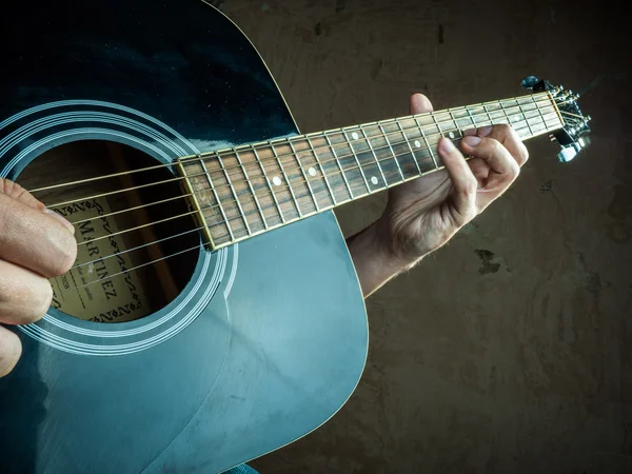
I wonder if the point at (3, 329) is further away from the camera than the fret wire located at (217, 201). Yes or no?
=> No
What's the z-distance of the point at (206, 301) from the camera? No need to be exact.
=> ~59cm
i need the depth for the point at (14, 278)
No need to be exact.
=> ~48cm
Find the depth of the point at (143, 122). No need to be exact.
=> ~59cm
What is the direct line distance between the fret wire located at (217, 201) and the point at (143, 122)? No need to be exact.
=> ~7cm
